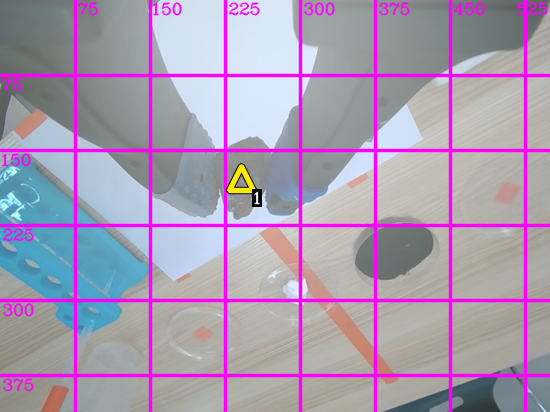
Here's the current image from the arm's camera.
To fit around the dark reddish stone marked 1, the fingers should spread 20 millimeters.
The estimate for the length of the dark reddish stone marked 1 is 32 millimeters.
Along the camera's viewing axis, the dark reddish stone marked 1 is 132 millimeters out.
